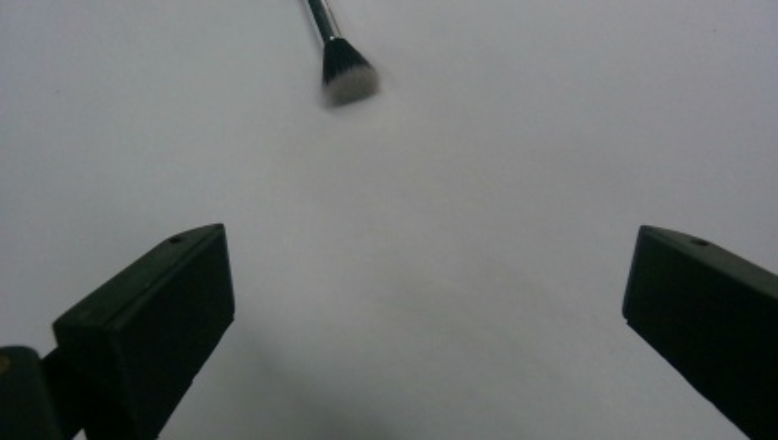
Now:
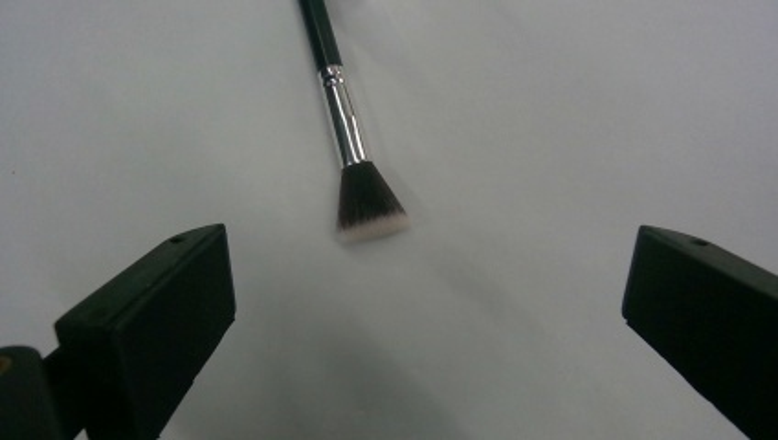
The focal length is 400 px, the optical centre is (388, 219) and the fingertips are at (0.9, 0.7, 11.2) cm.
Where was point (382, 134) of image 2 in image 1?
[355, 24]
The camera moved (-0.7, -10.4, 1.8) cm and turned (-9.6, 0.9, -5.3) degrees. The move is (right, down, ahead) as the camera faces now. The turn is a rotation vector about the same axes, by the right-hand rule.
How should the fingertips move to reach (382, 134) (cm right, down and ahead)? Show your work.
Same point in image 1: (355, 24)
Lens distortion: small
Corrected for the turn = (355, 24) rotated by (9.6, -0.9, 5.3) degrees = (368, -70)
Shift in y = -70 − 134 = -204 px
Pixels from centre = -70 − 219 = -289 px
Depth = (focal length × move down − pixels from centre × move ahead) ÷ shift = (400 × (-10.4) − (-289) × 1.8) ÷ (-204) = (-4160 − (-520.2)) ÷ (-204) = -3639.8 ÷ (-204) = 17.8 cm
Right of the camera = (x − centre x) × depth ÷ focal length = (382 − 388) × 17.8 ÷ 400 = -0.3 cm
Down from the camera = (y − centre y) × depth ÷ focal length = (134 − 219) × 17.8 ÷ 400 = -3.8 cm
Offset = (right, down, depth) − fingertips = (-0.3, -3.8, 17.8) − (0.9, 0.7, 11.2) = (-1.2, -4.5, 6.6) cm
Would closing now pinch that exact spot? no
